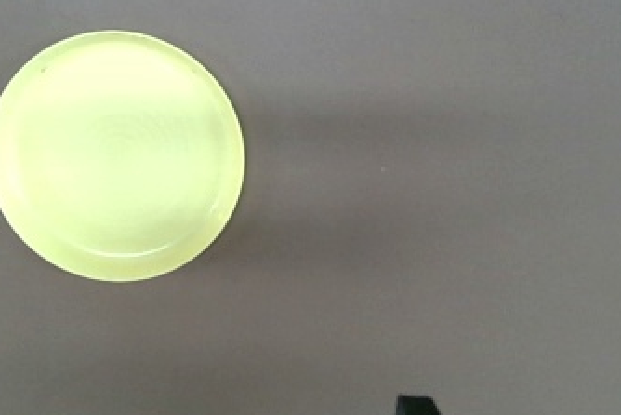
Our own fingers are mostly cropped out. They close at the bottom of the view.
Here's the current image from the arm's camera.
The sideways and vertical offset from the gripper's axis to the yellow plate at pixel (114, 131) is eight centimetres to the left and three centimetres up.
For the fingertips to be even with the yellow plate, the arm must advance thirty-seven centimetres.
